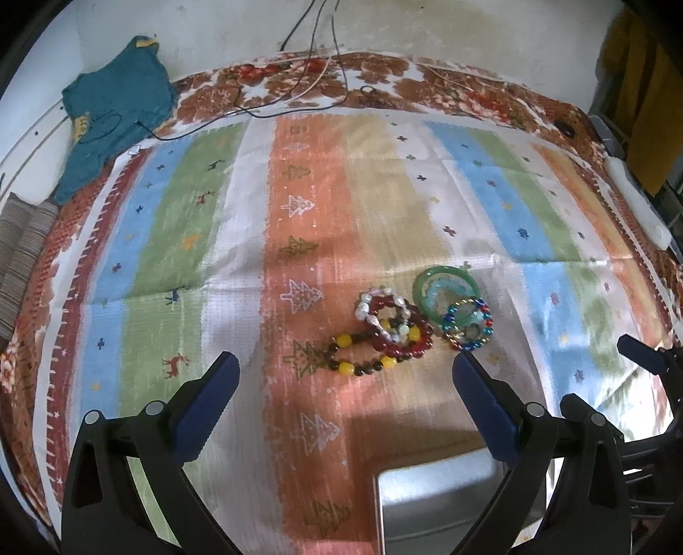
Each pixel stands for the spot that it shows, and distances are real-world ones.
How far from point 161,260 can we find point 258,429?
0.771 ft

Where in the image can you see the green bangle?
(446,286)

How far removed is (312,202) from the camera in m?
0.330

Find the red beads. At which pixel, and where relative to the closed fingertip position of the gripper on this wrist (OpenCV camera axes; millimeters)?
[406,337], offset (59, 20, 118)

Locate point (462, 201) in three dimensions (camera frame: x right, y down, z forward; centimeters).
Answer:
(17.2, -11.9, 35.0)

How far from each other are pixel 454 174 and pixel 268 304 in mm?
352

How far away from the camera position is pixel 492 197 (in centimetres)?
36.5

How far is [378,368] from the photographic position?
23.1 cm

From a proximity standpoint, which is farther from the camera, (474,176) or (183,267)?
(474,176)

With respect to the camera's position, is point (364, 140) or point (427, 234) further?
point (364, 140)

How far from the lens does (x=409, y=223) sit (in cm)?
32.0

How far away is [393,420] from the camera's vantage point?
0.209 metres

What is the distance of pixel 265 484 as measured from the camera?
161 millimetres

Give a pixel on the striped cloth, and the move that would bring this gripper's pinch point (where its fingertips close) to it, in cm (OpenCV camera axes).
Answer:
(171,239), offset (-23.1, -9.0, 15.8)

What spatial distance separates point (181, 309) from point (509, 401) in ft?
0.944

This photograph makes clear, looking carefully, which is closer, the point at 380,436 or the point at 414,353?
the point at 380,436

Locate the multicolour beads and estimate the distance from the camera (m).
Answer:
(468, 325), 0.254 m

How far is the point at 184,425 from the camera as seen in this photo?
0.200 ft

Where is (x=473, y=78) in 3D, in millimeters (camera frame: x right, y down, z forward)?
(414, -661, 589)

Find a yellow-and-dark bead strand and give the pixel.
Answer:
[359, 354]

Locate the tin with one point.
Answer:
(436, 504)

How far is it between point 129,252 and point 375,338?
0.348m

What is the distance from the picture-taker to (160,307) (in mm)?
240
